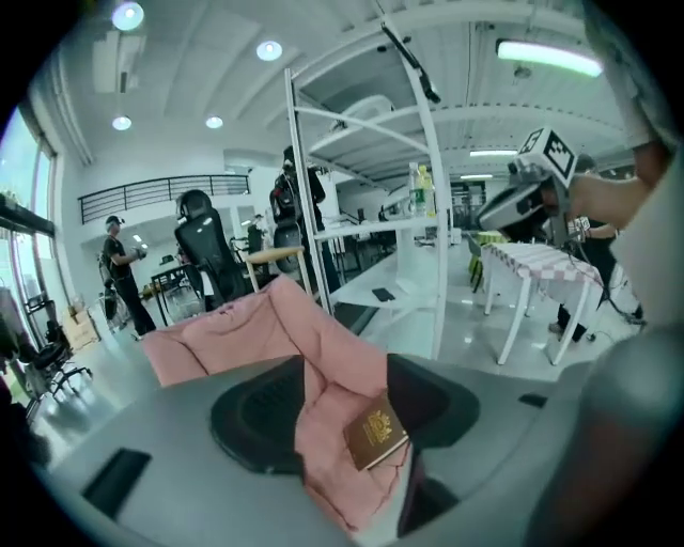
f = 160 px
From the camera, how far is the spot at pixel (374, 348)? No need to be exact. Looking through the camera, the spot at pixel (374, 348) is about 60 centimetres away.
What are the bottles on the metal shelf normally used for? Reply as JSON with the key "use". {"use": "holding liquids"}
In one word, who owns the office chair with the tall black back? Unknown
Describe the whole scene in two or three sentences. This is a bright, spacious indoor room with white walls, ceiling lights and large windows on the left. A small brown book-like item with gold markings lies on pink upholstery in the foreground, with a white metal shelf behind it. Several people, office chairs and a table with a checkered cloth are visible around the room.
What's the distance to the pink seat @ (215, 337) from the camera position? No need to be exact. The camera sees the pink seat @ (215, 337) at a depth of 45 centimetres.
